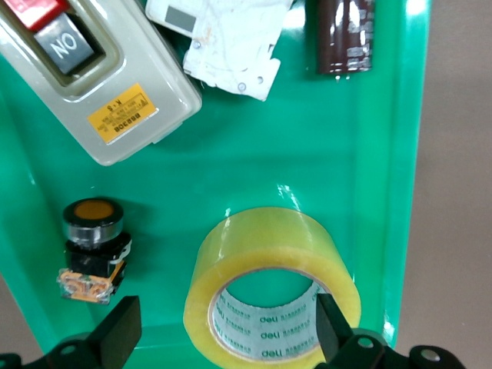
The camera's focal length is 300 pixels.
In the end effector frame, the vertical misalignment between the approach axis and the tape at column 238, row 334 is 4.9 centimeters down.
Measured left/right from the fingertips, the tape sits 0.3 centimeters right.
